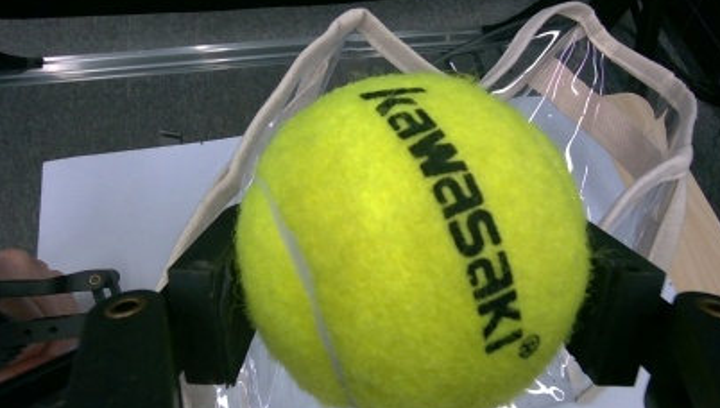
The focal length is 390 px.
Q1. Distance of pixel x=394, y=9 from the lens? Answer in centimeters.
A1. 121.5

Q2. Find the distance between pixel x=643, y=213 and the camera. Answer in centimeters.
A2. 19.2

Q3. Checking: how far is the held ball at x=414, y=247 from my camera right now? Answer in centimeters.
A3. 5.5

